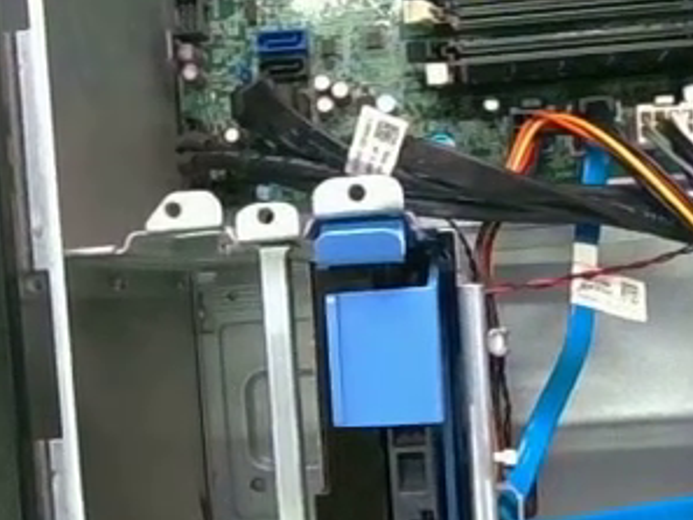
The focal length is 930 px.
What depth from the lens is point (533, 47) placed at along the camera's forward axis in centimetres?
30.5

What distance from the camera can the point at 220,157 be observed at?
0.941ft

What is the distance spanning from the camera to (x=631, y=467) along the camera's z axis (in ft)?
1.059

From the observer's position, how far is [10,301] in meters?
0.172

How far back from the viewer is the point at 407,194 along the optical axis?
25.7 cm

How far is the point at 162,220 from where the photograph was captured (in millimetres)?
183

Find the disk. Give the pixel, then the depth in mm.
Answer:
(381, 432), 181 mm

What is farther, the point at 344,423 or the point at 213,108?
the point at 213,108

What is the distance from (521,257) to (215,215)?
17.4 cm

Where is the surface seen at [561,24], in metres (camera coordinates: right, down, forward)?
(0.071, -0.077, 0.307)

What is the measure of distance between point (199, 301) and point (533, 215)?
0.139 meters

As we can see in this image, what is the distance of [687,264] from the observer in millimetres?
322

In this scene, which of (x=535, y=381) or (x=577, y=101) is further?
(x=535, y=381)

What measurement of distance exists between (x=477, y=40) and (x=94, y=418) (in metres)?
0.173

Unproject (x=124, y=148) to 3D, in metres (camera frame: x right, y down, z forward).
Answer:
(-0.061, -0.031, 0.262)

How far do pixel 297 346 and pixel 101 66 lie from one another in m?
0.110

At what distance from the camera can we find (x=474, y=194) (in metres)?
0.251

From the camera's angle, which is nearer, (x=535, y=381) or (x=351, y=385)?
(x=351, y=385)
